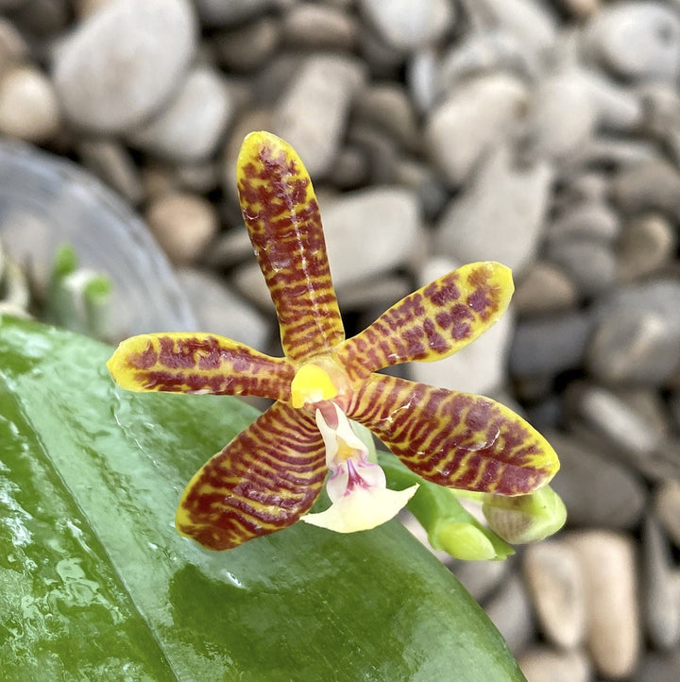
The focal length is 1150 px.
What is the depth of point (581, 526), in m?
0.28
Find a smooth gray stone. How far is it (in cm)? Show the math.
Pixel: (595, 485)
Opposite edges: (543, 433), (636, 524)
Apparent span = √((636 - 543)² + (524 - 433)²) = 130 px
Actual span ≈ 3.1 cm
Distance from the camera = focal length · actual span / apparent span = 1150 · 3.1 / 130 = 27.4 cm
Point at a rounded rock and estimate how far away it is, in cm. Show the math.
Pixel: (610, 600)
Opposite edges: (599, 530), (620, 677)
Apparent span = √((620 - 599)² + (677 - 530)²) = 148 px
Actual span ≈ 3.4 cm
Distance from the camera = focal length · actual span / apparent span = 1150 · 3.4 / 148 = 26.4 cm
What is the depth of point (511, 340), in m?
0.28
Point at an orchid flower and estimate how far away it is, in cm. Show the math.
Pixel: (334, 382)
Opposite edges: (134, 336), (527, 491)
Apparent span = √((527 - 134)² + (491 - 336)²) = 422 px
Actual span ≈ 4.8 cm
Distance from the camera = focal length · actual span / apparent span = 1150 · 4.8 / 422 = 13.1 cm
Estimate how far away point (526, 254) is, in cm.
28.5
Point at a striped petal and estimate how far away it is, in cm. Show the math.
Pixel: (288, 244)
Opposite edges: (260, 132), (316, 353)
Apparent span = √((316 - 260)² + (353 - 132)²) = 228 px
Actual span ≈ 2.6 cm
Distance from the camera = focal length · actual span / apparent span = 1150 · 2.6 / 228 = 13.1 cm
